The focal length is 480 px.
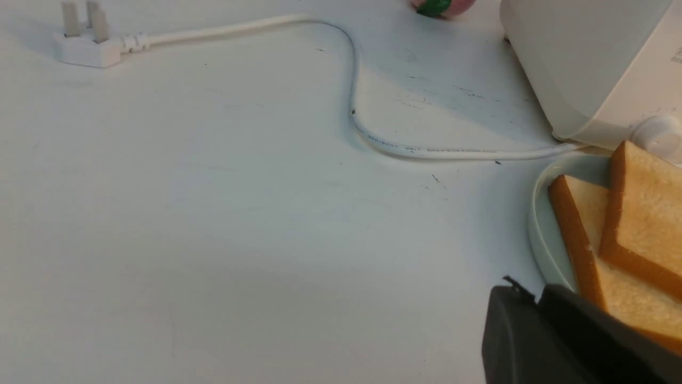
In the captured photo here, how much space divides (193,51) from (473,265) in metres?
0.244

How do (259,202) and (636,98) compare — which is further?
(636,98)

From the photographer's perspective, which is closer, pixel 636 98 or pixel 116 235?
pixel 116 235

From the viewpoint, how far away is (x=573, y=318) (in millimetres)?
99

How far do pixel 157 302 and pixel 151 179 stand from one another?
76mm

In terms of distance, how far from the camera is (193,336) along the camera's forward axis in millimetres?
204

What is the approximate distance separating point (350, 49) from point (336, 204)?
0.186 metres

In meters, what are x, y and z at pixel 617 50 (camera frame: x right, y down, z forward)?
(0.185, -0.100, 0.326)

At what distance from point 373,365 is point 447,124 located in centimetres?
21.5

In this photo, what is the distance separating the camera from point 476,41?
49.3 centimetres

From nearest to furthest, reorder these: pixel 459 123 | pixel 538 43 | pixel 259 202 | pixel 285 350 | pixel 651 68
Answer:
pixel 285 350 → pixel 259 202 → pixel 651 68 → pixel 459 123 → pixel 538 43

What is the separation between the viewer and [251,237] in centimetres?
24.8

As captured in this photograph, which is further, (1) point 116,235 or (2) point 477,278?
(2) point 477,278

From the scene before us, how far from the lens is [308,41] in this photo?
1.317 feet

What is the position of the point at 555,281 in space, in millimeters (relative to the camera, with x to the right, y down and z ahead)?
(122, 48, 279)

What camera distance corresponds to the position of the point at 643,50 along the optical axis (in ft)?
1.025

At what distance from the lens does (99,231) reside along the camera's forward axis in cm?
22.7

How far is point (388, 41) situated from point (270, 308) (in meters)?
0.303

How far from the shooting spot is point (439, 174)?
1.069ft

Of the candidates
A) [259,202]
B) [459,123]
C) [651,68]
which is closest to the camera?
[259,202]

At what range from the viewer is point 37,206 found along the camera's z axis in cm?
22.8

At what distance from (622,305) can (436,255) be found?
0.102 metres

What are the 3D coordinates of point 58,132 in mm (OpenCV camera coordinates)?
(-156, -36, 264)
